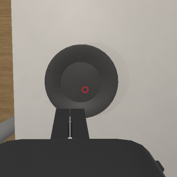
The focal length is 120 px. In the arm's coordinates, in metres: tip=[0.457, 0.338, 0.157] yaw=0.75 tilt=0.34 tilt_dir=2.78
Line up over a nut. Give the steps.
Nut: pixel (84, 91)
Where the gripper would land: (82, 90)
Error right in the image ≈ 0.004 m
Error up in the image ≈ -0.003 m
Image right, in the arm's axes = (cos(yaw), sin(yaw)) = (cos(0.75), sin(0.75)) = (0.732, 0.682)
Image up, in the arm's axes = (-sin(yaw), cos(yaw)) = (-0.682, 0.732)
Move = error right × image right + error up × image up = 0.004 × (0.732, 0.682) + (-0.003) × (-0.682, 0.732) = (0.005, 0.001) m
Target = tip + move = (0.457, 0.338) + (0.005, 0.001) = (0.462, 0.339) m
Distance to move = √(0.005² + 0.001²) = 0.005 m
Already lined up (within 0.02 m)? 0.005 < 0.02, so yes
